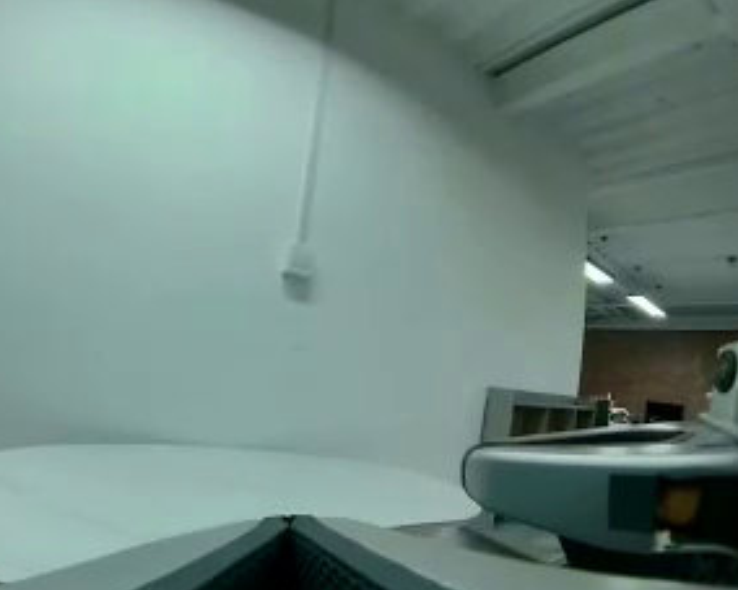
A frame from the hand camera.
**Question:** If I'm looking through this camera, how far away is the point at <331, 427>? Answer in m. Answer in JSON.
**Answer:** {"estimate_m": 1.26}

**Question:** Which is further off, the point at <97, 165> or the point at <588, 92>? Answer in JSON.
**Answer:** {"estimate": "point at <588, 92>"}

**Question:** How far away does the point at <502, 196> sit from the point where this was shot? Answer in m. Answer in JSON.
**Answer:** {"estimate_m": 1.94}

